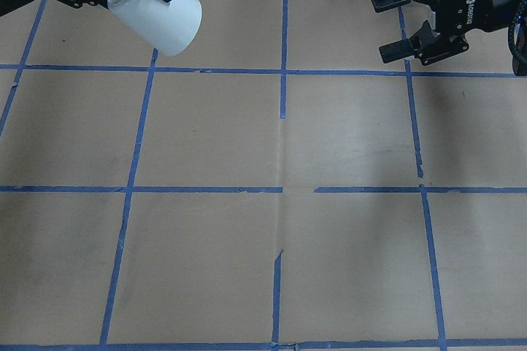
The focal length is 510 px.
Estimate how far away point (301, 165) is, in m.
0.874
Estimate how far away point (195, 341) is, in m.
0.732
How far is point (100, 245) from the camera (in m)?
0.794
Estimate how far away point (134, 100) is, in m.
0.924
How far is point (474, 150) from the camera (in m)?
0.904
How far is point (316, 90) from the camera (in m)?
0.950
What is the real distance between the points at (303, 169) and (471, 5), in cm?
43.2
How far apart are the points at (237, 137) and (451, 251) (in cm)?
40.7
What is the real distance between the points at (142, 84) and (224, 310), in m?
0.438
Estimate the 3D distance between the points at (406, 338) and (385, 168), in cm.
26.9
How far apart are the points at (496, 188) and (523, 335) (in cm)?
23.1
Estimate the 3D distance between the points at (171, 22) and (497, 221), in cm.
60.3
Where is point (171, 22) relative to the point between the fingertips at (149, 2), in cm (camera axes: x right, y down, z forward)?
2.7, 2.5, -1.0
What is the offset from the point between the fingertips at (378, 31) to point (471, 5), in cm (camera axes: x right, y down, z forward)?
9.9, -2.5, -1.6
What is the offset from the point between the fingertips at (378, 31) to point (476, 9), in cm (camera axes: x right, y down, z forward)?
10.6, -2.2, -0.9
